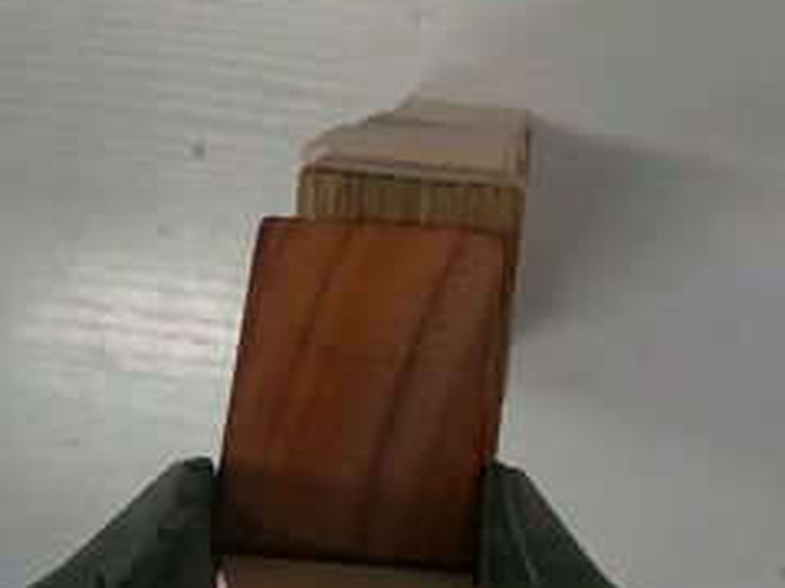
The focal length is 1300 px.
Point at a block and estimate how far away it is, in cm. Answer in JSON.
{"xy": [362, 395], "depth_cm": 14.7}
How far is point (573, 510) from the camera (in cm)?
33.5
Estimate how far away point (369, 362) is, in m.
0.15
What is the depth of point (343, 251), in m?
0.15
